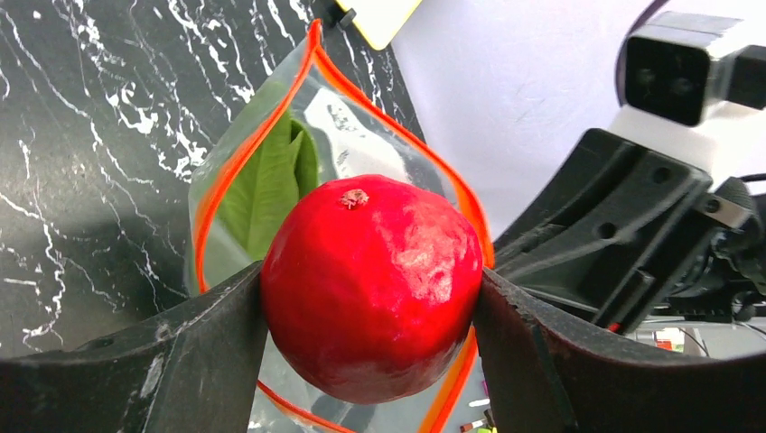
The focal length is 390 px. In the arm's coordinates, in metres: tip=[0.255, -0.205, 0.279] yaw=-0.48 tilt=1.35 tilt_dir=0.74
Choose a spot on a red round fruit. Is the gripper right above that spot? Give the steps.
Red round fruit: pixel (372, 287)
Where the gripper would land: (86, 299)
Error right in the image ≈ -0.036 m (measured parallel to the ground, though from here the point appears right of the landing spot)
Error up in the image ≈ -0.012 m (measured parallel to the ground, though from here the point appears above the landing spot)
Image right, in the arm's axes = (cos(yaw), sin(yaw)) = (cos(-0.48), sin(-0.48)) = (0.887, -0.462)
Image up, in the arm's axes = (-sin(yaw), cos(yaw)) = (0.462, 0.887)
Move = error right × image right + error up × image up = -0.036 × (0.887, -0.462) + (-0.012) × (0.462, 0.887) = (-0.037, 0.006) m
Target = tip + move = (0.255, -0.205) + (-0.037, 0.006) = (0.218, -0.199) m
Length of the move = √((-0.037)² + 0.006²) = 0.037 m
Lined up (within 0.02 m)? 0.037 ≥ 0.02, so no
